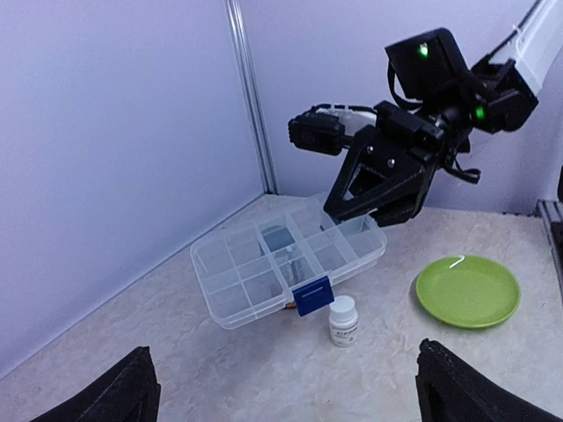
**Looking at the blue latch, how wide is it?**
0.024 m

**depth check: the blue latch vs the green plate, which is farther**
the green plate

**How far does the camera sit from the small white bottle?**
0.325 m

